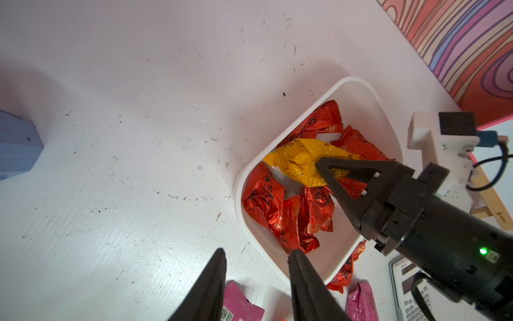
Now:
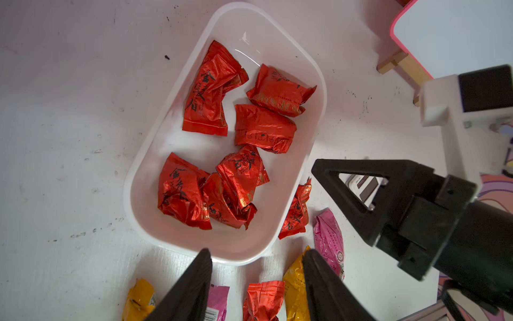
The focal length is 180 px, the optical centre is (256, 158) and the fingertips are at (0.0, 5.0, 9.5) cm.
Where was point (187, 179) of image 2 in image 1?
[276, 186]
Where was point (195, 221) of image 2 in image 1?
[270, 225]
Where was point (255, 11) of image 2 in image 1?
[368, 89]
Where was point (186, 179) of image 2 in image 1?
[275, 186]
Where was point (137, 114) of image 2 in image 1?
[249, 124]
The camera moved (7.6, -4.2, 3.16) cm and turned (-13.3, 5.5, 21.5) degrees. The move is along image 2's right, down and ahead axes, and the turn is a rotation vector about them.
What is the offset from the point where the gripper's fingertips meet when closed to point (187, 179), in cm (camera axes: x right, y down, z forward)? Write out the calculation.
Same point in image 1: (276, 186)
Lens distortion: small
With the camera's turn undone = (276, 186) rotated by (13.3, -5.5, -21.5) degrees = (260, 139)
Parallax in x = 260 − 187 = 73 px
Pixels from centre = 260 − 256 = 4 px
Depth = (focal length × move right − pixels from centre × move ahead) ÷ parallax = (180 × 7.6 − 4 × 3.16) ÷ 73 = (1368 − 12.64) ÷ 73 = 1355.36 ÷ 73 = 18.6 cm
Right of the camera ≈ -7.2 cm
Down from the camera ≈ 2.0 cm
Offset = (right, down, depth) − fingertips = (-7.2, 2.0, 18.6) − (0.0, 5.0, 9.5) = (-7.2, -3.0, 9.1) cm
Between the fingers? no
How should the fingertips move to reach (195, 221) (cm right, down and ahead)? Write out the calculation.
Same point in image 1: (270, 225)
Lens distortion: small
With the camera's turn undone = (270, 225) rotated by (13.3, -5.5, -21.5) degrees = (267, 175)
Parallax in x = 267 − 195 = 72 px
Pixels from centre = 267 − 256 = 11 px
Depth = (focal length × move right − pixels from centre × move ahead) ÷ parallax = (180 × 7.6 − 11 × 3.16) ÷ 72 = (1368 − 34.76) ÷ 72 = 1333.24 ÷ 72 = 18.5 cm
Right of the camera ≈ -6.4 cm
Down from the camera ≈ 6.1 cm
Offset = (right, down, depth) − fingertips = (-6.4, 6.1, 18.5) − (0.0, 5.0, 9.5) = (-6.4, 1.1, 9.0) cm
Between the fingers? no
